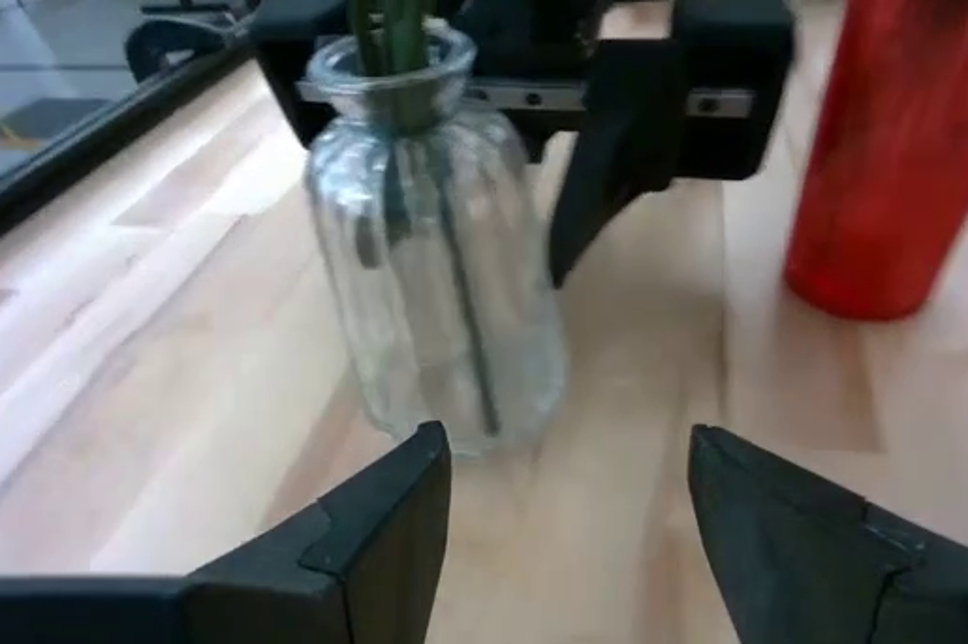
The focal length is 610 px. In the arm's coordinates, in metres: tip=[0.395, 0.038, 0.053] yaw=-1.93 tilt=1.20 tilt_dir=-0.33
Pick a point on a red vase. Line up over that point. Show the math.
Red vase: pixel (938, 57)
Going straight down, the gripper lands at: (582, 609)
Gap right in the picture ≈ 0.106 m
Gap up in the picture ≈ 0.101 m
Picture right, in the arm's axes = (cos(yaw), sin(yaw)) = (cos(-1.93), sin(-1.93)) = (-0.352, -0.936)
Picture up, in the arm's axes = (-sin(yaw), cos(yaw)) = (0.936, -0.352)
Move = gap right × picture right + gap up × picture up = 0.106 × (-0.352, -0.936) + 0.101 × (0.936, -0.352) = (0.057, -0.135) m
Target = tip + move = (0.395, 0.038) + (0.057, -0.135) = (0.452, -0.097) m
Distance to move = √(0.057² + (-0.135)²) = 0.147 m
Lined up before the move (within 0.02 m)? 0.147 ≥ 0.02, so no
